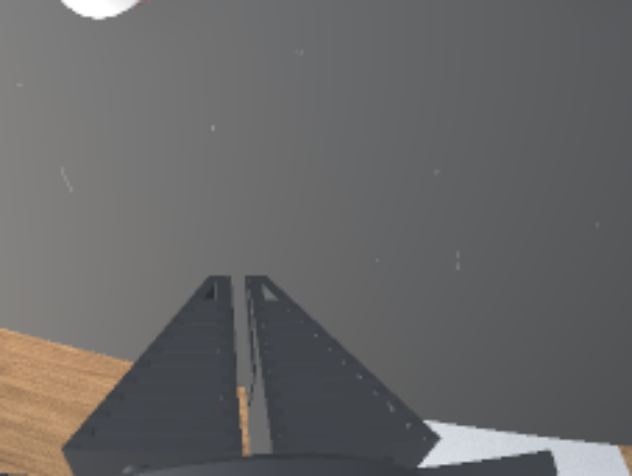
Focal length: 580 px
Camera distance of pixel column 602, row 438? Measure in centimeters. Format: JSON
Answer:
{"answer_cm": 59.9}
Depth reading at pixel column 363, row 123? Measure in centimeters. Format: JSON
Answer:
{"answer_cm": 42.3}
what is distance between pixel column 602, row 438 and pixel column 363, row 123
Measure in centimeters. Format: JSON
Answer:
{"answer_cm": 46.6}
